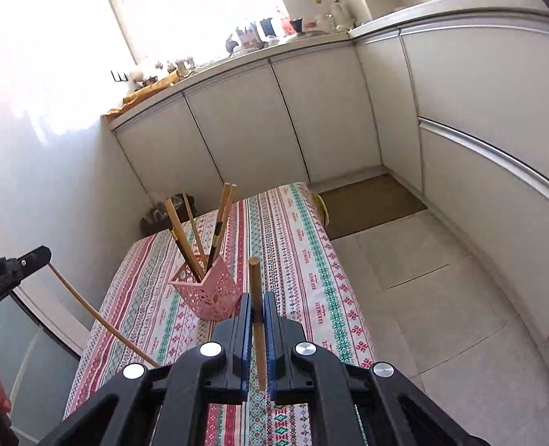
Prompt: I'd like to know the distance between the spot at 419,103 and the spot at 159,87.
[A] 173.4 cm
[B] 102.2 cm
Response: [B]

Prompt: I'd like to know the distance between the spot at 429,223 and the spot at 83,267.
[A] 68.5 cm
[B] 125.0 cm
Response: [B]

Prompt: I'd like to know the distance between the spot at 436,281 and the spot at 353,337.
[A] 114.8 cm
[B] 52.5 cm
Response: [B]

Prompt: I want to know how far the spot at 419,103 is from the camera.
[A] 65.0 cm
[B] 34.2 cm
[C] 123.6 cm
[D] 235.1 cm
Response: [A]

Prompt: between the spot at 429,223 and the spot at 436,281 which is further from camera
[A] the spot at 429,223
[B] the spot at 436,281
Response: [A]

